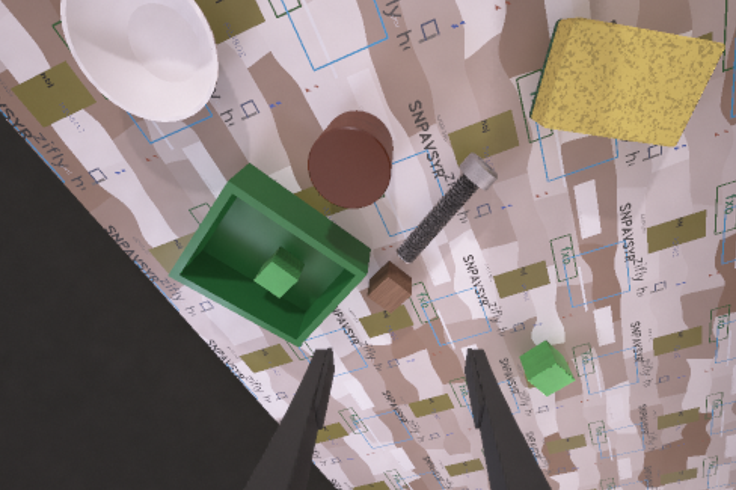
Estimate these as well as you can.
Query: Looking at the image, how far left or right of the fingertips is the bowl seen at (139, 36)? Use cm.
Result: left: 18.6 cm
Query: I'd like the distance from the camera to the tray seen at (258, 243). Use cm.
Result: 36.0 cm
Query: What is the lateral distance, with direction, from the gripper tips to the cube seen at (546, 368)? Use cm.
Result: right: 15.4 cm
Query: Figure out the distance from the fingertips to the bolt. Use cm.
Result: 19.2 cm
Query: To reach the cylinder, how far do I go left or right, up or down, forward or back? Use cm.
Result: left: 3.3 cm, up: 4.3 cm, forward: 14.4 cm
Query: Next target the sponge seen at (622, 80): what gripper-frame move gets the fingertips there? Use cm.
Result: right: 15.3 cm, up: 9.0 cm, forward: 17.0 cm
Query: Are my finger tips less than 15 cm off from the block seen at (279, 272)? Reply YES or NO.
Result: NO
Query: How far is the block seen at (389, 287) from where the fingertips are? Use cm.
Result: 20.0 cm
